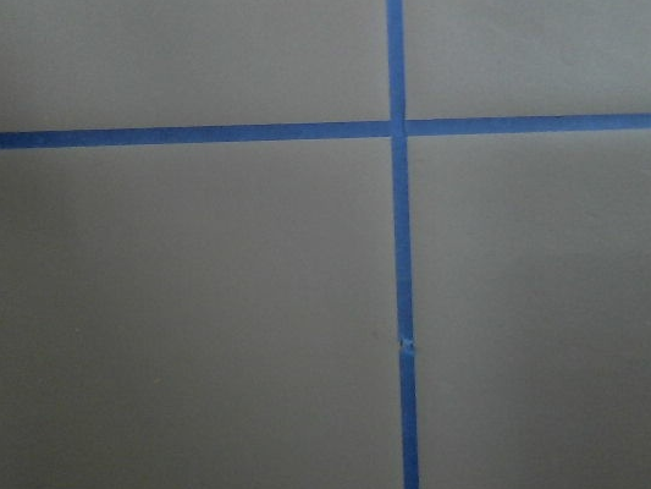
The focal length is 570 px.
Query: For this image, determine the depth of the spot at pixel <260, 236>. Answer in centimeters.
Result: 35.0
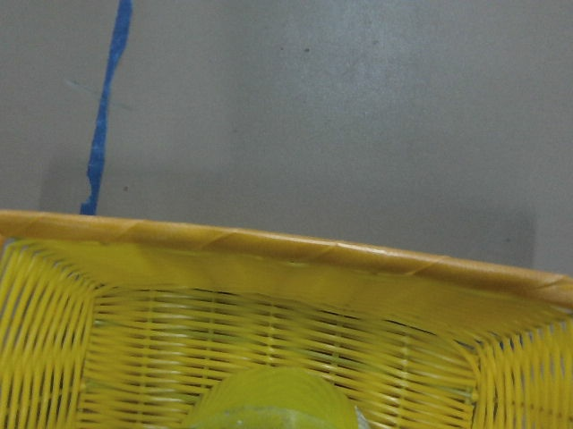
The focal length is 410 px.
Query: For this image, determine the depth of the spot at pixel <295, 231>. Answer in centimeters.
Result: 24.5
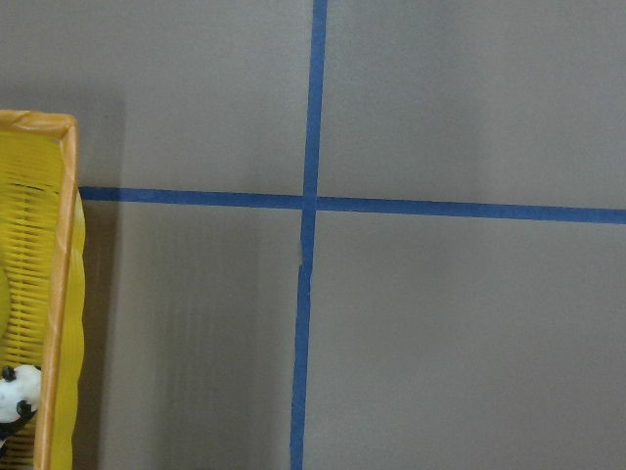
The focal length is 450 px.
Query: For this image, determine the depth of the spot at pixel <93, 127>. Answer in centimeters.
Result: 33.7
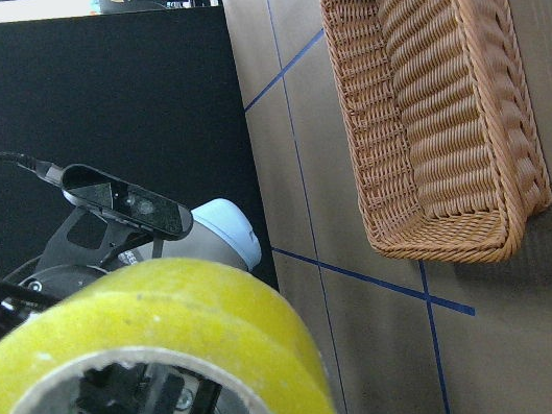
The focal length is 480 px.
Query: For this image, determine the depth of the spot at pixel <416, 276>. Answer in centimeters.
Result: 62.7
